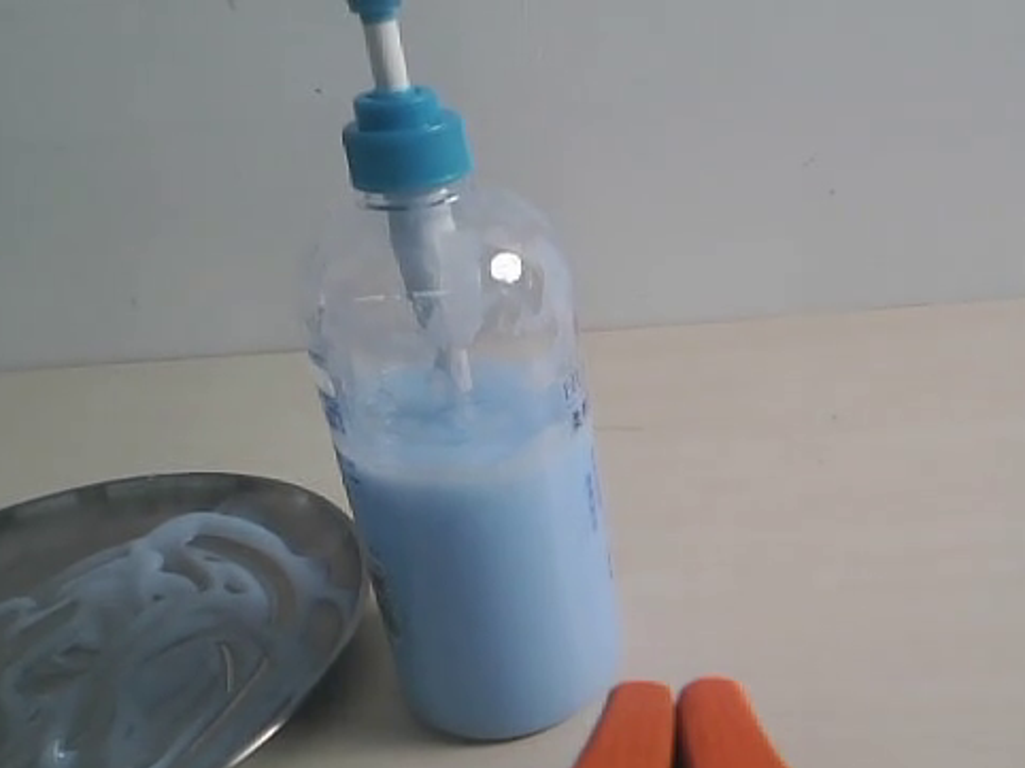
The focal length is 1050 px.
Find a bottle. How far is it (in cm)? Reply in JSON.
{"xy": [441, 318], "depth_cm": 30.9}
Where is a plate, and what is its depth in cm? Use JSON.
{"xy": [166, 611], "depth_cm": 46.2}
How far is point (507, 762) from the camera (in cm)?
37.2
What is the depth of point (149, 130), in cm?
62.4
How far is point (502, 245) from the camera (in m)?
0.319
